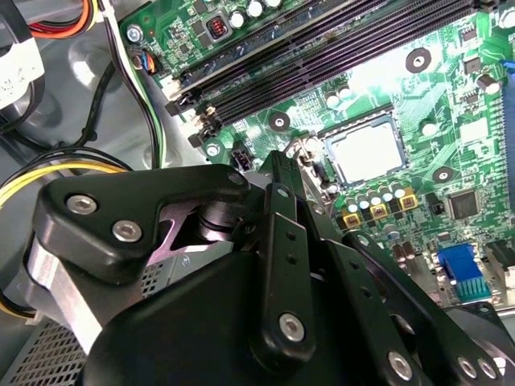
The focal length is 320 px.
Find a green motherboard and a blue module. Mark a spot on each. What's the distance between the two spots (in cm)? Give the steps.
Green motherboard: at (408, 122), depth ≈ 17.6 cm
Blue module: at (456, 259), depth ≈ 22.4 cm
Difference in the image plane ≈ 10.4 cm
Depth difference = 22.4 − 17.6 = 4.8 cm
Total distance = √(difference in the image plane² + depth difference²) = √(10.4² + 4.8²) = 11.5 cm
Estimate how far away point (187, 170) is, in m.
0.102
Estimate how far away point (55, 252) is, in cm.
6.9
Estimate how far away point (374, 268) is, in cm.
10.7
